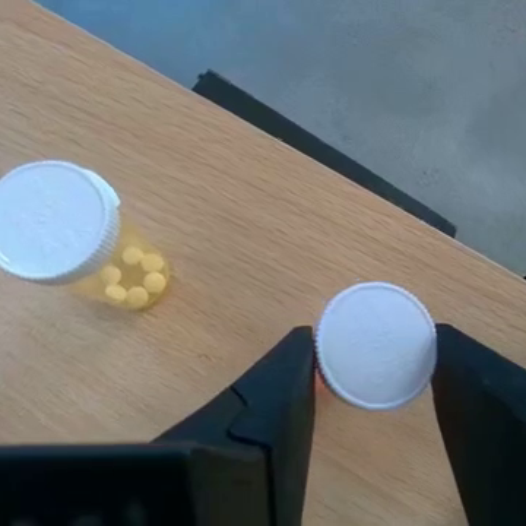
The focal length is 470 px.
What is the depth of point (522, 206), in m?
1.237
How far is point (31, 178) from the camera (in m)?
0.098
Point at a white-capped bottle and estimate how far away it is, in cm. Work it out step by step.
Location: (373, 345)
Edge pixels: (376, 282), (376, 409)
Size in the image = 409 - 282 = 127 px
True size ≈ 2.6 cm
Depth = focal length * true size / size in the image = 470 * 2.6 / 127 = 9.6 cm
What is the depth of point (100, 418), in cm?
14.8
